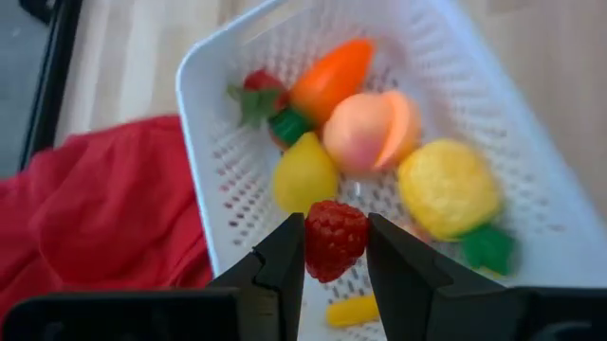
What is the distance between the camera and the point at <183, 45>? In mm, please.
The depth of the point at <183, 45> is 399mm.
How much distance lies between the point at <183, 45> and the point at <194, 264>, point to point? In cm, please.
The real-world distance between the point at <183, 45> and the point at <194, 264> is approximately 28.4cm.
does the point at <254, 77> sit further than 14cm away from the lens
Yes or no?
Yes
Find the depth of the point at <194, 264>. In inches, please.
Along the camera's viewing axis, the point at <194, 264> is 10.9in out.
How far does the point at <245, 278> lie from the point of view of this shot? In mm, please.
From where the picture was taken, the point at <245, 278> is about 62mm away.
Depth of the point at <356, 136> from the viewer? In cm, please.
The distance between the lens and the point at <356, 136> is 22.3cm.
